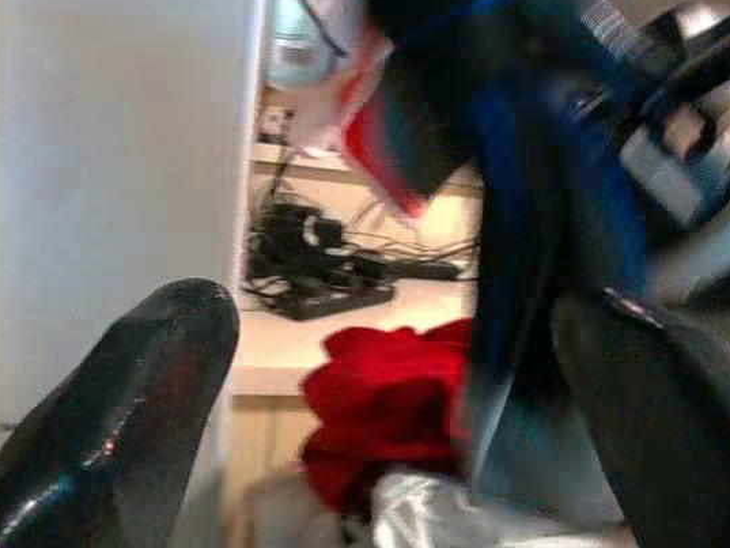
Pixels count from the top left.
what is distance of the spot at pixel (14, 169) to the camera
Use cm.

28.3cm

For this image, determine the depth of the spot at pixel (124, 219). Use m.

0.308m

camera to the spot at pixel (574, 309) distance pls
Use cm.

9.7cm

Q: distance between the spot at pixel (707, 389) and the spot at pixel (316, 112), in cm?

38.5cm

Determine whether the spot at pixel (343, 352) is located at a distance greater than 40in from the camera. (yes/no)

no

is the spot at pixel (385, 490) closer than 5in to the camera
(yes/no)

no

